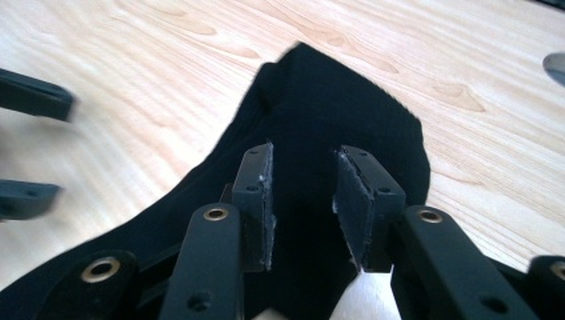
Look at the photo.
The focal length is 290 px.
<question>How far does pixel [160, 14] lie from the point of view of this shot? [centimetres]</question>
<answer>Approximately 26.6 cm.</answer>
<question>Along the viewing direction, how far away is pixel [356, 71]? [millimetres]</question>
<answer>Approximately 228 mm.</answer>
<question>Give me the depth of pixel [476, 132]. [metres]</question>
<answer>Approximately 0.197 m.</answer>
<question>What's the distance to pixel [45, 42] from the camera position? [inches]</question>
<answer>Approximately 9.6 in.</answer>
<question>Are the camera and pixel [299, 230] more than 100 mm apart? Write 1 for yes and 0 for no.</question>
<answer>1</answer>
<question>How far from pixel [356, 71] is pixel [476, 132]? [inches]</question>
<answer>Approximately 3.8 in.</answer>
